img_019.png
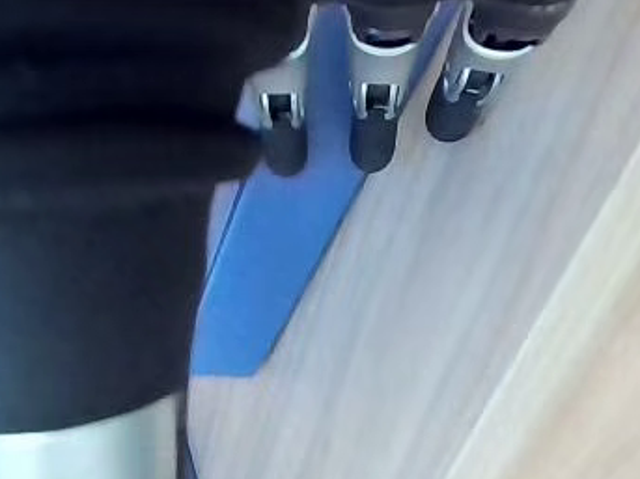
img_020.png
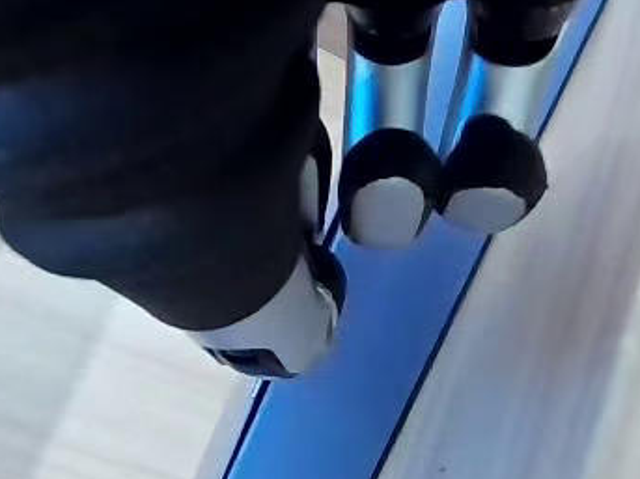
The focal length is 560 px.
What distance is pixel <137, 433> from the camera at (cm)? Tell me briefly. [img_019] 6.7 centimetres, roughly.
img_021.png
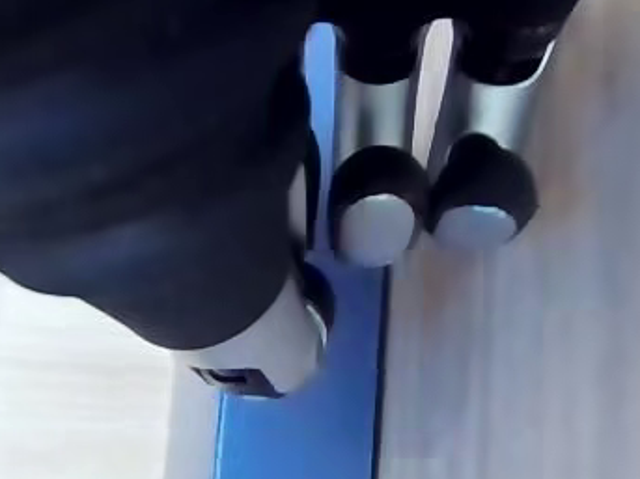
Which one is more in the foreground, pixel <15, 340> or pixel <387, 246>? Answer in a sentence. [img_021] Pixel <387, 246> sits closer.
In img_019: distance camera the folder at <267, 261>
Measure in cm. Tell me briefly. Around 21.9 centimetres.
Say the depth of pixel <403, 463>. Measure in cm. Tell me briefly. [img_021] About 16.8 centimetres.
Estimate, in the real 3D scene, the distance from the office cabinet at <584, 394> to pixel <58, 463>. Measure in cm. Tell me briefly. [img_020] Just about 38.9 centimetres.
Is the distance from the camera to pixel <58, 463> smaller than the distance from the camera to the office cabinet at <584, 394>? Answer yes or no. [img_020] No.
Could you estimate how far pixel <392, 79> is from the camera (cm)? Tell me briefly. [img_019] 15.1 centimetres or so.
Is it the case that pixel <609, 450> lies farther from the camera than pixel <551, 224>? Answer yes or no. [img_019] Yes.
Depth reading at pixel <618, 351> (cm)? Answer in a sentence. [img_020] The camera is 9.6 centimetres from pixel <618, 351>.
